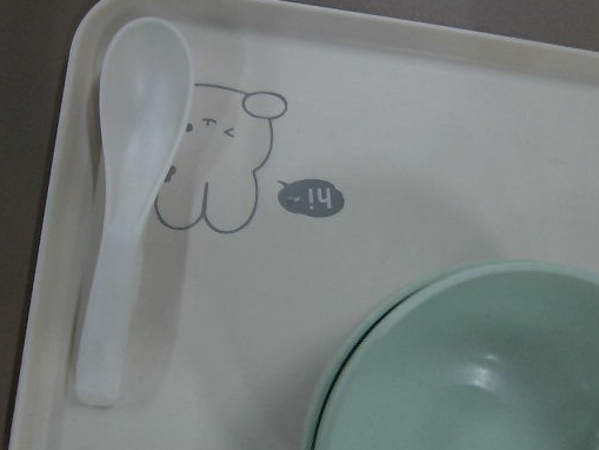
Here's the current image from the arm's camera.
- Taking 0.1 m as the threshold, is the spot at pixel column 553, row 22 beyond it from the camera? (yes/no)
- yes
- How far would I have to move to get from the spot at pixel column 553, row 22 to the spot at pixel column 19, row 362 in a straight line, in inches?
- 11 in
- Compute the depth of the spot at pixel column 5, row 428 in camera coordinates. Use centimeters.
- 21 cm
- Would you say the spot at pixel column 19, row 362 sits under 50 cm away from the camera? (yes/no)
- yes
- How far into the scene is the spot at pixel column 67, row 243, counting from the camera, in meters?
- 0.21 m
